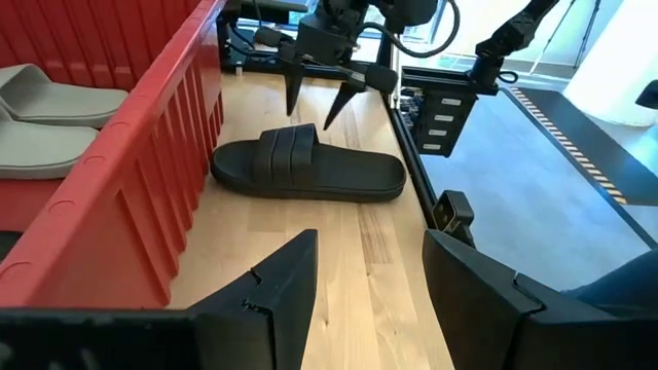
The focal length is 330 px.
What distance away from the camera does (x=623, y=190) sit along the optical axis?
2.297 m

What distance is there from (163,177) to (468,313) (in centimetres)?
25.8

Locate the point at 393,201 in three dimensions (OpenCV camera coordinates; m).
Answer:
(0.090, 0.020, 0.489)

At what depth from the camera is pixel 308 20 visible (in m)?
0.368

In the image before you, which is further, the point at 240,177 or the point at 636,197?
the point at 636,197

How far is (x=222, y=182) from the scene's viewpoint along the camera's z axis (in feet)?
1.417

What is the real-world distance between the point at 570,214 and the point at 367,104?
1940 millimetres

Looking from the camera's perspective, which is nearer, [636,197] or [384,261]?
[384,261]

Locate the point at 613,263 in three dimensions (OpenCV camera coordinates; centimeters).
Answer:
(150.4, 40.2, 176.1)

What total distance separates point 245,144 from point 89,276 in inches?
12.91

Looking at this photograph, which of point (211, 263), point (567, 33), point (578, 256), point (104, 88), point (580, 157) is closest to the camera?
point (211, 263)

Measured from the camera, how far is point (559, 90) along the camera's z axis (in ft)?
11.671

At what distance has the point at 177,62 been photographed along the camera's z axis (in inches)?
10.59

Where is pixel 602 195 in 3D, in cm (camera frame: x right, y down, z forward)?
(182.2, 4.9, 221.5)

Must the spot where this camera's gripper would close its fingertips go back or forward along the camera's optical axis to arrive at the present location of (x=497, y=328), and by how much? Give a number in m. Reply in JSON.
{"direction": "back", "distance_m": 0.052}

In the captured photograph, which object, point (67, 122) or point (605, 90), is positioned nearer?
point (67, 122)

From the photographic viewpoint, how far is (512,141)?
8.472 ft

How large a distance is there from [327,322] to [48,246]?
0.261 m

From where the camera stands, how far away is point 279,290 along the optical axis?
65mm

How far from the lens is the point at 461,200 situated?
422 mm

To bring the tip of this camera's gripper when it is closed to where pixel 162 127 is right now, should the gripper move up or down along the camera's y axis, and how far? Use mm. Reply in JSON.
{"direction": "up", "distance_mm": 66}

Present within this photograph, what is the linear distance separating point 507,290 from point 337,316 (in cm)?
30.4

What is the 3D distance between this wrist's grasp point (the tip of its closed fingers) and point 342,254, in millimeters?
302

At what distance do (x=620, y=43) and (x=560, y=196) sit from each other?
77.23 inches

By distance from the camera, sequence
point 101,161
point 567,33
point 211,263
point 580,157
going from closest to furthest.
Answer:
point 101,161, point 211,263, point 580,157, point 567,33

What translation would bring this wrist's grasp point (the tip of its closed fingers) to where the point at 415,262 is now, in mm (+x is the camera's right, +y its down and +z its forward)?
(14, 2, -16)

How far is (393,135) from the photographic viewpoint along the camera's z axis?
2.053 ft
